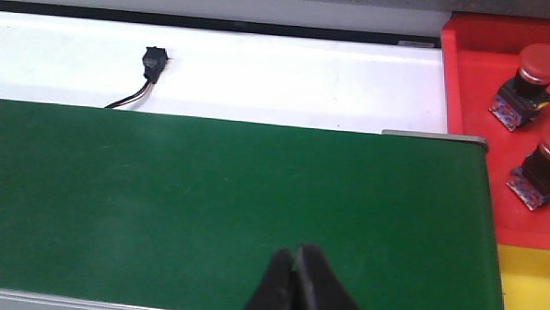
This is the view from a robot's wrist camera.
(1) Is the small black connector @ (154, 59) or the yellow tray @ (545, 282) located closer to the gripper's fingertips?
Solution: The yellow tray
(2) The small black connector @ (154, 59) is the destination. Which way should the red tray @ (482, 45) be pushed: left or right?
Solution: Left
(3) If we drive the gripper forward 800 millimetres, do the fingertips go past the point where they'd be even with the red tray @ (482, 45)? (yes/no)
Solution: Yes
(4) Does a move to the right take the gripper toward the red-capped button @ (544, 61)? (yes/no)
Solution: Yes
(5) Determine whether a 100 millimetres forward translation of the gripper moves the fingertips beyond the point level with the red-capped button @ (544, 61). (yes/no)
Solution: No
